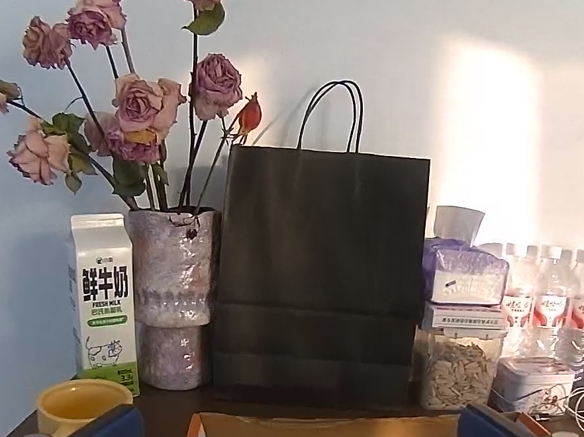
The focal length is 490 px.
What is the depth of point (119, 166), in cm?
57.8
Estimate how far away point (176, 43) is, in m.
0.662
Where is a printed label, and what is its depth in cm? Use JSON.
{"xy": [523, 309], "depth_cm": 68.1}
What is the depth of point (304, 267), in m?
0.618
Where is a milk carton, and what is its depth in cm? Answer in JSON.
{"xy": [100, 249], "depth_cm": 55.5}
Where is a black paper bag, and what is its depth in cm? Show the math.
Pixel: (321, 240)
Endpoints: (221, 235), (421, 249)
Size in the image = √((421 − 221)² + (249 − 235)²) = 200 px
True size ≈ 24.9 cm
Distance from the camera = focal length × true size ÷ size in the image = 490 × 24.9 ÷ 200 = 61.0 cm
